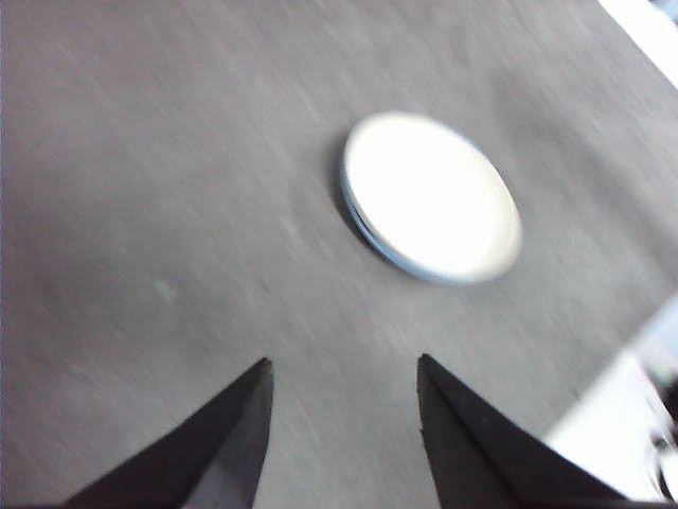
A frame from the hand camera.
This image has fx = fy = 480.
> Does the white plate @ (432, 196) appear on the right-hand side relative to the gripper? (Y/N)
Y
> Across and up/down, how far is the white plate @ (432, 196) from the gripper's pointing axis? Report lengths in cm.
right: 9.4 centimeters, then down: 5.5 centimeters
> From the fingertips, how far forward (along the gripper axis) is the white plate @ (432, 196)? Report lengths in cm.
~41.6 centimeters
